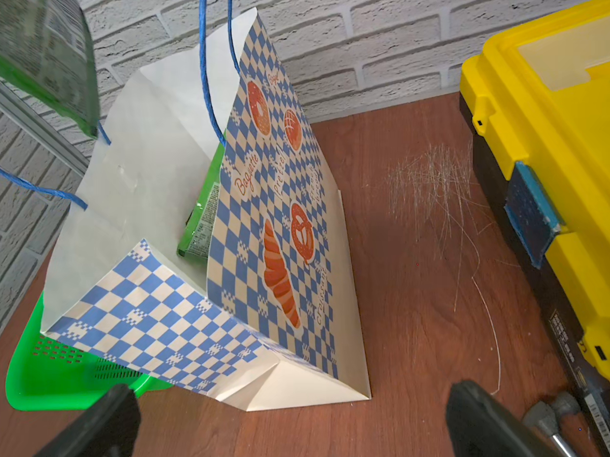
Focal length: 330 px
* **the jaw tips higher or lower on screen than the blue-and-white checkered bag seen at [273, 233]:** lower
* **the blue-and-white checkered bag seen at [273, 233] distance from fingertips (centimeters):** 14.6
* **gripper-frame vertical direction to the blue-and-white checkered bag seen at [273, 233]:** down
